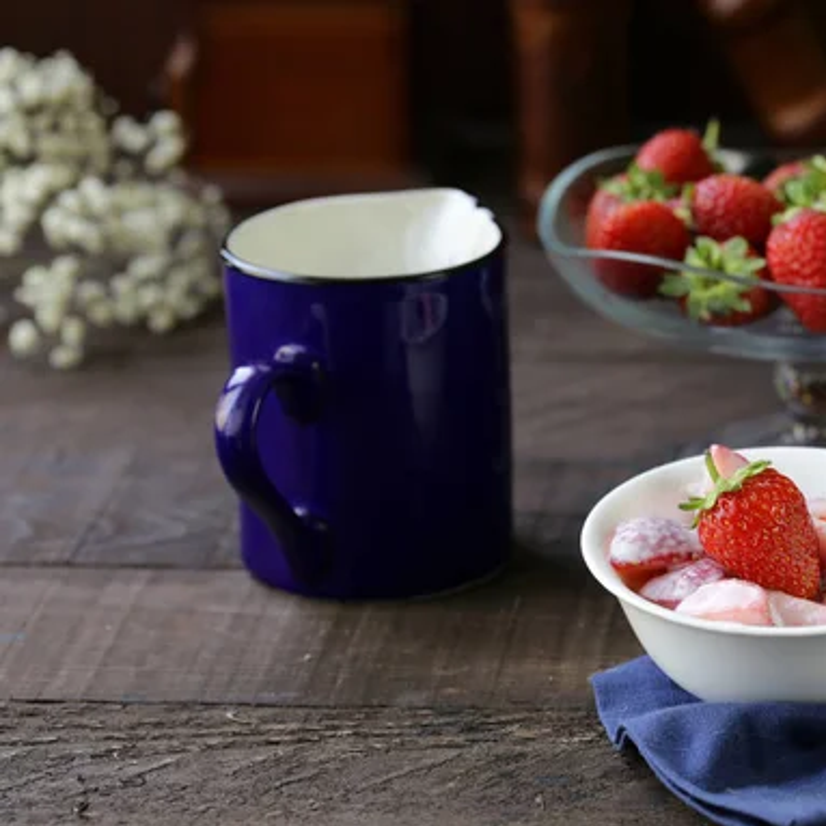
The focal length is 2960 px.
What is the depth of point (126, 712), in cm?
88.1
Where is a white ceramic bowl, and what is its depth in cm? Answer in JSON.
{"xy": [818, 645], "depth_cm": 82.8}
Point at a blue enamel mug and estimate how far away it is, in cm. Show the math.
Position in the image: (367, 395)
Endpoints: (363, 197), (372, 598)
Span in pixels = sqrt((372 - 363)^2 + (598 - 197)^2) = 401 px
True span: about 12.7 cm
Distance = focal length * true span / span in pixels = 2960 * 12.7 / 401 = 93.7 cm
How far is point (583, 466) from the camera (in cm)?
106.5
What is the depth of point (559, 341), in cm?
121.1
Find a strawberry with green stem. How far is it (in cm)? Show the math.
Position in the image: (816, 255)
Endpoints: (809, 182), (822, 331)
Span in pixels = sqrt((822 - 809)^2 + (331 - 182)^2) = 150 px
True span: about 4.9 cm
Distance = focal length * true span / span in pixels = 2960 * 4.9 / 150 = 96.7 cm
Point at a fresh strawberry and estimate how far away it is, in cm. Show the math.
Position in the image: (760, 529)
Endpoints: (706, 453), (816, 596)
Span in pixels = sqrt((816 - 706)^2 + (596 - 453)^2) = 180 px
True span: about 5.1 cm
Distance = focal length * true span / span in pixels = 2960 * 5.1 / 180 = 83.9 cm
